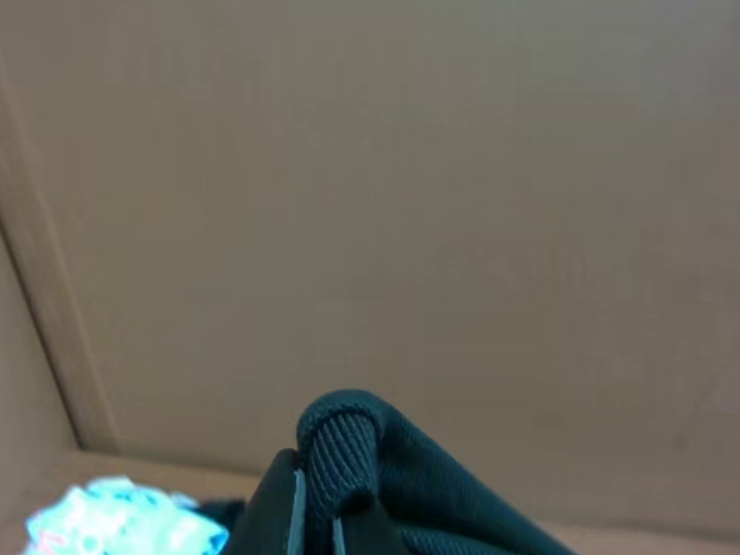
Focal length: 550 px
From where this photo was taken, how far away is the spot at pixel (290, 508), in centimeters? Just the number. 7.0
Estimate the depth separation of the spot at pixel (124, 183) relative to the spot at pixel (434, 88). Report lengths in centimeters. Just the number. 8.3
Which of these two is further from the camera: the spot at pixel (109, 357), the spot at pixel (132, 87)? spot at pixel (109, 357)
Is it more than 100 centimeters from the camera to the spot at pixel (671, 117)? No.
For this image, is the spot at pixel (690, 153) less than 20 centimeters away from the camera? No.
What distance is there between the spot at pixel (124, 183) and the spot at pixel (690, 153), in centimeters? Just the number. 57.5
